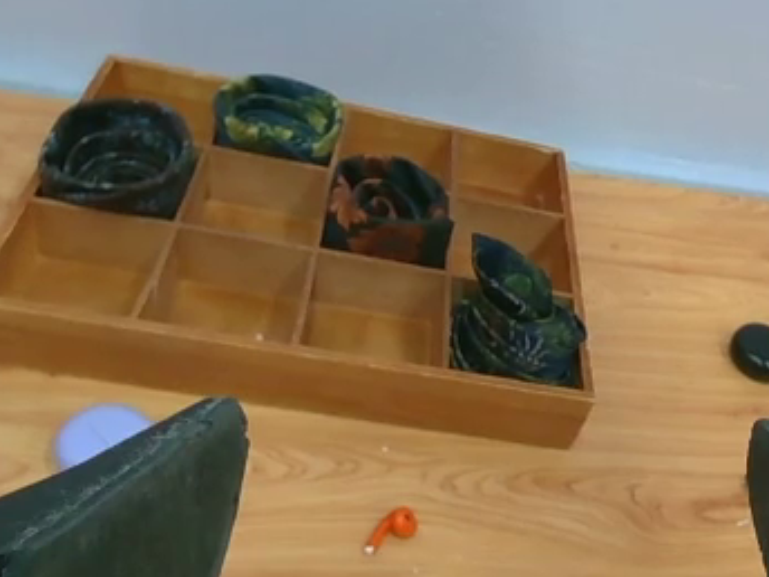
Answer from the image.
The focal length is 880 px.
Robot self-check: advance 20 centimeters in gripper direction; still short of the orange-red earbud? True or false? false
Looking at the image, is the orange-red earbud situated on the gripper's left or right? left
